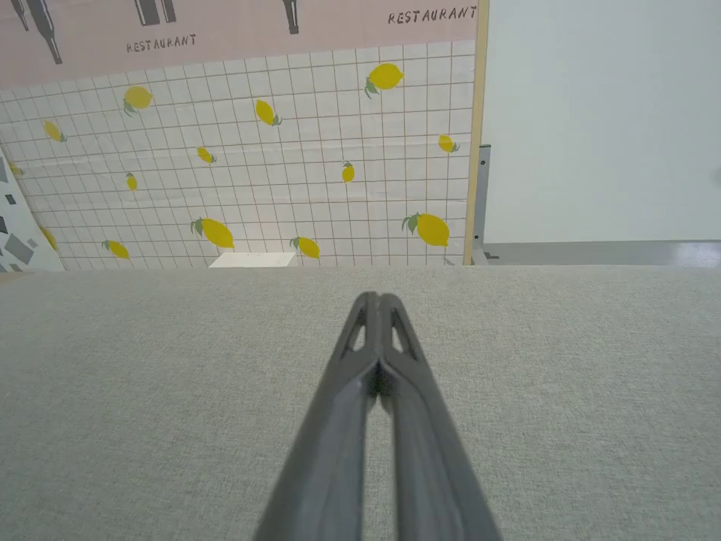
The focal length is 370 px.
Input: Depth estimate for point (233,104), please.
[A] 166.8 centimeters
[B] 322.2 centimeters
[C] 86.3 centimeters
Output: [C]
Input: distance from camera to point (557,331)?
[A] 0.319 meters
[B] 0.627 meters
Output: [A]
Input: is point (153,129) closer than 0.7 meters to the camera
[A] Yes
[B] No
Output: [B]
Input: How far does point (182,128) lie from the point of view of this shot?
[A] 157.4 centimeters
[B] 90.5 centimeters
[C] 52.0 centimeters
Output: [B]
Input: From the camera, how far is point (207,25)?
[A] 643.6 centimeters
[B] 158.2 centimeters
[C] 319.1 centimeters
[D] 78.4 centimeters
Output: [D]
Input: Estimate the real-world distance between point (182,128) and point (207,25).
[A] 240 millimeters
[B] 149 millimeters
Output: [A]
